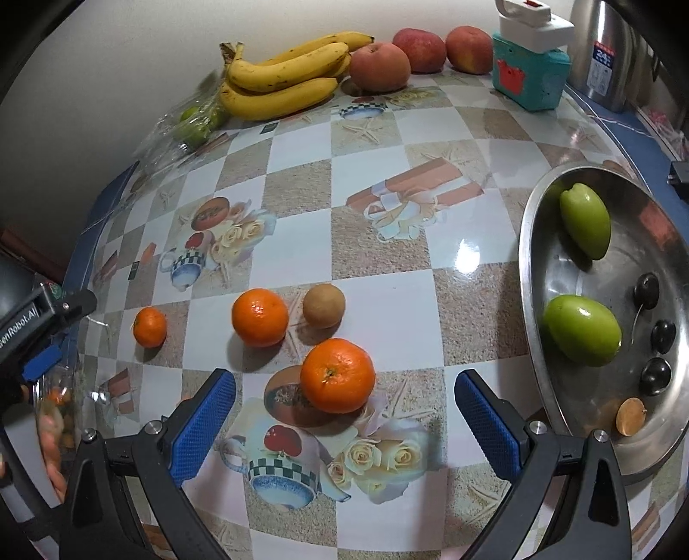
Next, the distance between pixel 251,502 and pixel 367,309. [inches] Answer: 6.4 inches.
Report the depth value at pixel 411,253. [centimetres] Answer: 17.0 centimetres.
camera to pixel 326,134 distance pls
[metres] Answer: 0.233 metres.
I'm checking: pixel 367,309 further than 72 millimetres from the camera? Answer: Yes.
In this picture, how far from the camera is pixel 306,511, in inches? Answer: 5.0 inches.
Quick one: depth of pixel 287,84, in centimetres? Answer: 23.8 centimetres.
